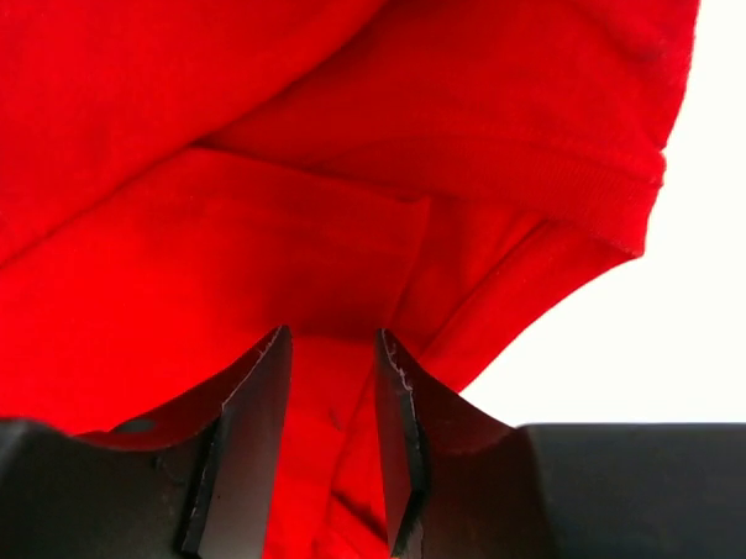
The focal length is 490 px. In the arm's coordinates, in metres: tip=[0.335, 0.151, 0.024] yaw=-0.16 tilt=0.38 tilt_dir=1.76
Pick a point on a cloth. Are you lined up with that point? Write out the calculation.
Cloth: pixel (332, 341)
Going straight down, the gripper lands at: (334, 327)
Error right in the image ≈ 0.000 m
Error up in the image ≈ -0.006 m
Image right, in the arm's axes = (cos(yaw), sin(yaw)) = (cos(-0.16), sin(-0.16)) = (0.987, -0.159)
Image up, in the arm's axes = (-sin(yaw), cos(yaw)) = (0.159, 0.987)
Move = error right · image right + error up · image up = 0.000 · (0.987, -0.159) + (-0.006) · (0.159, 0.987) = (-0.001, -0.006) m
New position = tip + move = (0.335, 0.151) + (-0.001, -0.006) = (0.334, 0.145) m
Distance to move = √((-0.001)² + (-0.006)²) = 0.006 m
Lined up (within 0.02 m)? 0.006 < 0.02, so yes
